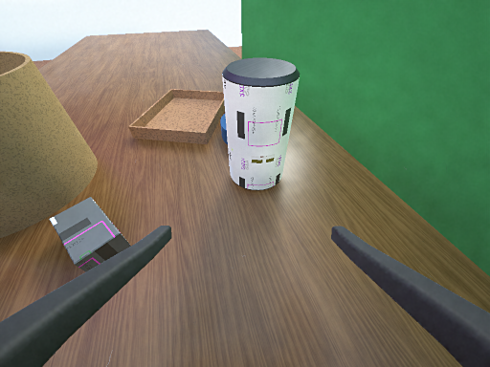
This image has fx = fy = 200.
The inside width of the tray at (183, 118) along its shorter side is 11.5 cm.
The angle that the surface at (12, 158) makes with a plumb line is 1°.
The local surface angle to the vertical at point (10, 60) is 0°.
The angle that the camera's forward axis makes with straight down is 45°.
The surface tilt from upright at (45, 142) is 1°.
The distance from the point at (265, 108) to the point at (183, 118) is 24.0 cm.
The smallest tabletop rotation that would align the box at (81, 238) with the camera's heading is 49°.
